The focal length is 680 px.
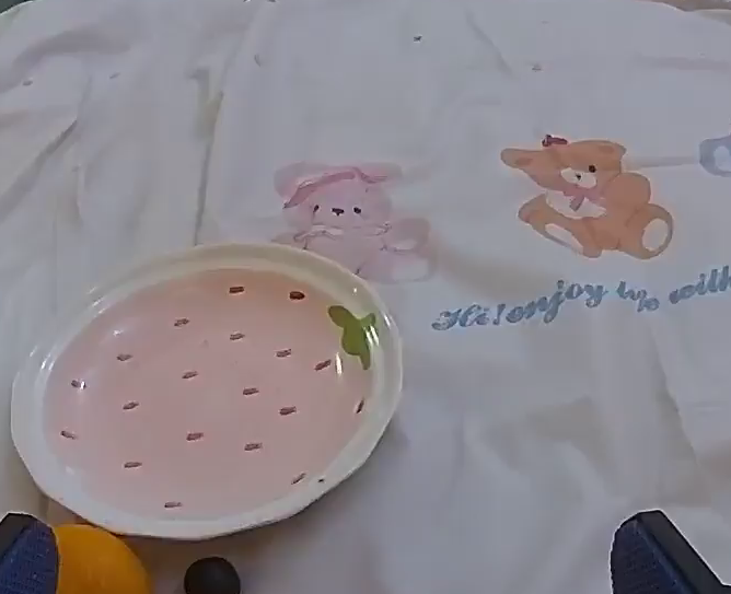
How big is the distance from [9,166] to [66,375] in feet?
0.834

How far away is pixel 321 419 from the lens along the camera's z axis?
32.6 cm

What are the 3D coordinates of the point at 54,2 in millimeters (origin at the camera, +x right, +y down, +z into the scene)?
(-339, -330, 640)

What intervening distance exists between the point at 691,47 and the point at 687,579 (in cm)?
68.2

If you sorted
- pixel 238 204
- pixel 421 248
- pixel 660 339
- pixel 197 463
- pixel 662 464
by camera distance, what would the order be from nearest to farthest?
pixel 662 464 < pixel 197 463 < pixel 660 339 < pixel 421 248 < pixel 238 204

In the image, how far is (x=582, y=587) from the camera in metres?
0.236

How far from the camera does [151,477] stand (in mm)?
300

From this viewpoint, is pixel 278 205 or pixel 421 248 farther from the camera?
pixel 278 205

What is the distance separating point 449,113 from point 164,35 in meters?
0.372

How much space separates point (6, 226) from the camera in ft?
1.448

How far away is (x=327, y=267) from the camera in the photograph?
0.381 meters

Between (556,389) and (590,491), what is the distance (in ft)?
0.194

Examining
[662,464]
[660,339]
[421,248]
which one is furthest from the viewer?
[421,248]

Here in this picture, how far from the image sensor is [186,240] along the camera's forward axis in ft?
1.427

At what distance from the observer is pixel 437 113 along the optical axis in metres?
0.535

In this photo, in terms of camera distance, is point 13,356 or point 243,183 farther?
point 243,183

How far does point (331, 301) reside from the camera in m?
0.374

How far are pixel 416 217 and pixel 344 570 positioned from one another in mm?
244

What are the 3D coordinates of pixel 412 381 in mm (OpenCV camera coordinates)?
(23, 42, 332)

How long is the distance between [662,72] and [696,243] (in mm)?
262

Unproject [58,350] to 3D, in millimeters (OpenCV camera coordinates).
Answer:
(-168, 28, 342)

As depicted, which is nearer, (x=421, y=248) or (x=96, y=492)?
(x=96, y=492)

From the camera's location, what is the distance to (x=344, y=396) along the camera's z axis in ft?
1.088
